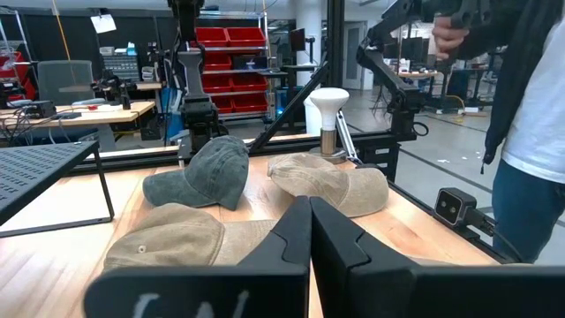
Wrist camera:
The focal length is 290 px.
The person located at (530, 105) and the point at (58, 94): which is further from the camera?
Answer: The point at (58, 94), I'd say.
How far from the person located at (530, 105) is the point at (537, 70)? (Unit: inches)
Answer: Around 3.3 in, point to point.
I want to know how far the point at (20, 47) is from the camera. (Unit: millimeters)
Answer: Depth: 3873 mm.
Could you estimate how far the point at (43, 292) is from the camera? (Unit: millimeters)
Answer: About 325 mm.
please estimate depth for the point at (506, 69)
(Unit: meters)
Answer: Roughly 0.728 m.
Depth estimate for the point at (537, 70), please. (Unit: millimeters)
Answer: Roughly 670 mm.
